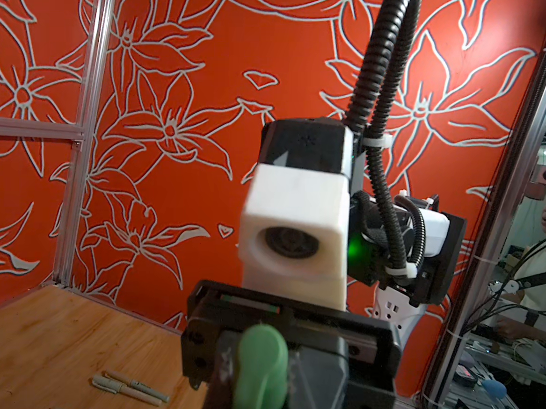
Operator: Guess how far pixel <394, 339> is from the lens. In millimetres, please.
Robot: 146
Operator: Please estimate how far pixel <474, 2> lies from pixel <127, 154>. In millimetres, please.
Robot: 874
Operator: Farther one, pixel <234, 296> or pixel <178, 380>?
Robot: pixel <178, 380>
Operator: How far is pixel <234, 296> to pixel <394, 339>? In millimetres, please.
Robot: 75
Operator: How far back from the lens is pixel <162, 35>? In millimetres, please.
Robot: 766
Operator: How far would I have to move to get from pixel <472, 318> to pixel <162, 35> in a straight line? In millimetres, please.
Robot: 971
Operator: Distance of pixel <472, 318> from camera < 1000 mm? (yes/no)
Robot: yes
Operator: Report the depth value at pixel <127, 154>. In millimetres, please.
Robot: 822
